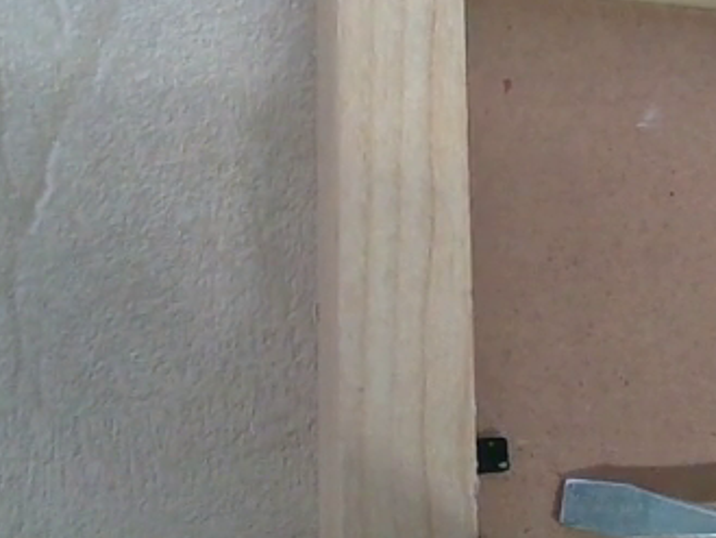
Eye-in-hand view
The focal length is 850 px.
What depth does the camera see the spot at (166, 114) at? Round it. About 10 centimeters.
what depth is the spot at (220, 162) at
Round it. About 11 centimeters.
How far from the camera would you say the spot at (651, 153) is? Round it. About 11 centimeters.
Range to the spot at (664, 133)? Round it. About 11 centimeters.
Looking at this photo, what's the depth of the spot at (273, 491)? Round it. About 10 centimeters.
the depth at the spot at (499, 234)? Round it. About 11 centimeters.
